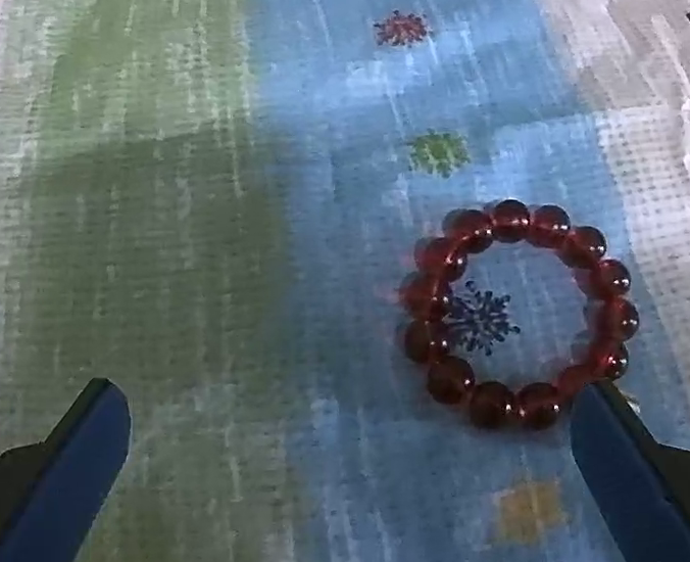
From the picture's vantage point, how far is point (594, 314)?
17.9 centimetres

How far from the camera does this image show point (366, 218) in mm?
192

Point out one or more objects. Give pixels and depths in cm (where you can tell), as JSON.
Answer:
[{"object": "red bead bracelet", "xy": [516, 316]}, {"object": "striped cloth", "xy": [155, 58], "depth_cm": 21.7}]

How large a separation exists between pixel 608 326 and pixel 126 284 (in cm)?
14.5

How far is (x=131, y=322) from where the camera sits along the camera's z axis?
17.6 centimetres

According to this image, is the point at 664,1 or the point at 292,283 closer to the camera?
the point at 292,283

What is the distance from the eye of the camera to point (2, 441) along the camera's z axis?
156mm

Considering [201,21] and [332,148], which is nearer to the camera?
[332,148]

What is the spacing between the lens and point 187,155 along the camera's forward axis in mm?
200

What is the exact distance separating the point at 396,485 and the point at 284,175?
0.102 m

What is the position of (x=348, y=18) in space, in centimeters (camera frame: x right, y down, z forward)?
(0.1, -10.1, 22.7)

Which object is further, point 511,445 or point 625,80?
point 625,80

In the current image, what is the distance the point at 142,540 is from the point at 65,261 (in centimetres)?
8.8

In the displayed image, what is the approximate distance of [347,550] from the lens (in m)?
0.151

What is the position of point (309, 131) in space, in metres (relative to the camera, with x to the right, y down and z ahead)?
(-0.012, -0.050, 0.205)

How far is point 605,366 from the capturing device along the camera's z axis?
16.9 cm

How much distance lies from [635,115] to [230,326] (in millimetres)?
159

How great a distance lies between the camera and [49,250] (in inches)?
7.23
